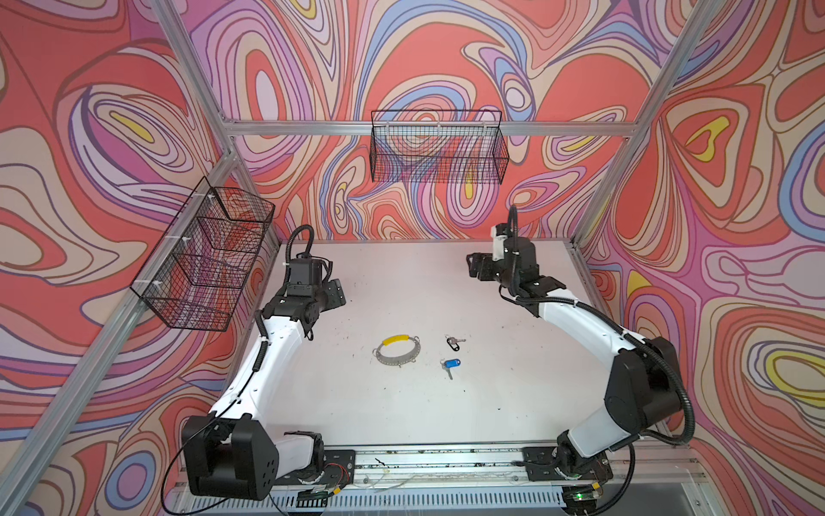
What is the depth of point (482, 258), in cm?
78.4
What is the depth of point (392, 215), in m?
1.202
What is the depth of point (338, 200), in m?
1.143
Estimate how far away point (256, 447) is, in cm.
39.7
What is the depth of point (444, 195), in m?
1.126
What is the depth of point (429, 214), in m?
1.204
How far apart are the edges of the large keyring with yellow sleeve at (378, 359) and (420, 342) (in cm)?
13.6
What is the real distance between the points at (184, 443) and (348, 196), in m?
0.888
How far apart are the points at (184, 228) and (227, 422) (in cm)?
52.8
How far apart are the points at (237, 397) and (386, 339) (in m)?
0.562
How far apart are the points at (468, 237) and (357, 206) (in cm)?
45.8
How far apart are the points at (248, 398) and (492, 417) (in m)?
0.620
